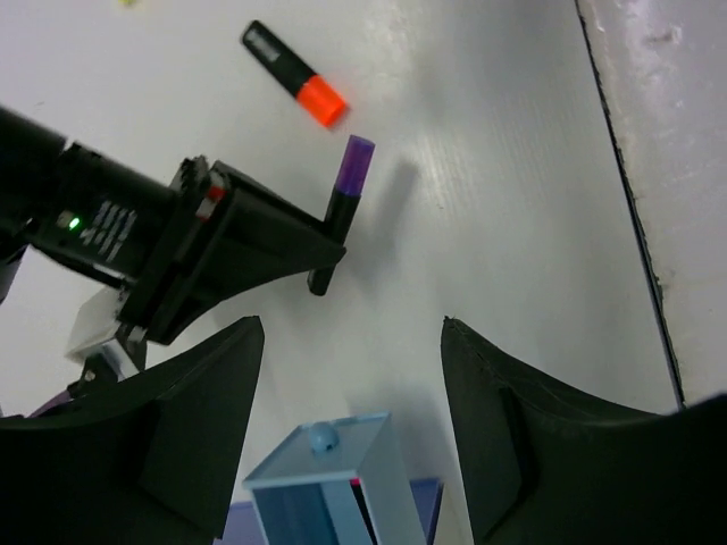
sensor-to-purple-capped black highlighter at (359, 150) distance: 26.1 cm
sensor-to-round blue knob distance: 27.8 cm
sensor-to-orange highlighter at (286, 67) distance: 35.2 cm
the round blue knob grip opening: 1.8 cm
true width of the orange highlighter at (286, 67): 2.5 cm
